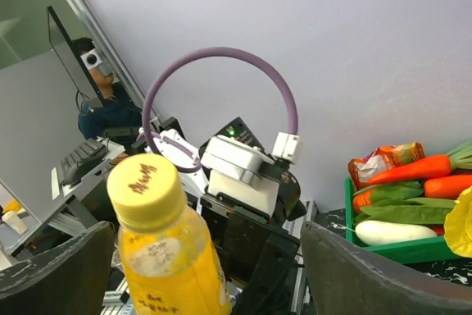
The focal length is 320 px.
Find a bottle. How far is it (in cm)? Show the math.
Position in the image: (174, 274)
Opposite edges: (125, 273), (213, 247)
Size in pixels = sqrt((213 - 125)^2 + (273 - 247)^2) = 92 px
Actual size: about 4.7 cm
Distance from the camera = focal length * actual size / size in pixels = 320 * 4.7 / 92 = 16.3 cm
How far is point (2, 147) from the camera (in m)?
1.935
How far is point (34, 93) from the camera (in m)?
2.116
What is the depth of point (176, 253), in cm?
14.9
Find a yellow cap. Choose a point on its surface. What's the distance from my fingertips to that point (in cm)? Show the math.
Where the fingertips would meet: at (209, 230), depth: about 14.9 cm
Yellow cap: at (147, 194), depth: about 12.8 cm
Ahead = object depth - fingertip depth = 12.8 - 14.9 = -2.1 cm
Right of the fingertips: about -2.4 cm
Down from the fingertips: about -1.7 cm
Total distance = sqrt(ahead^2 + right^2 + down^2) = sqrt((-2.1)^2 + (-2.4)^2 + (-1.7)^2) = 3.6 cm
